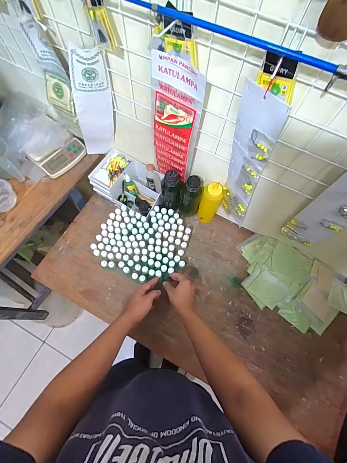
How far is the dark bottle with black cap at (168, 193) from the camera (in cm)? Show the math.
Opposite edges: (174, 170), (167, 210)
Physical size: about 13.3 cm
Size in the image = sqrt((174 - 167)^2 + (210 - 170)^2) = 41 px
Focal length: about 230 px
Depth = focal length * physical size / size in the image = 230 * 13.3 / 41 = 74.6 cm
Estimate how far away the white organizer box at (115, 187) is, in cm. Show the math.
Opposite edges: (95, 167), (157, 200)
Physical size: about 24.8 cm
Size in the image = sqrt((157 - 95)^2 + (200 - 167)^2) = 70 px
Depth = focal length * physical size / size in the image = 230 * 24.8 / 70 = 81.5 cm
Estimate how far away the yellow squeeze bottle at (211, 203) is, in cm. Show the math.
Opposite edges: (216, 182), (204, 223)
Physical size: about 14.0 cm
Size in the image = sqrt((216 - 204)^2 + (223 - 182)^2) = 43 px
Depth = focal length * physical size / size in the image = 230 * 14.0 / 43 = 74.9 cm
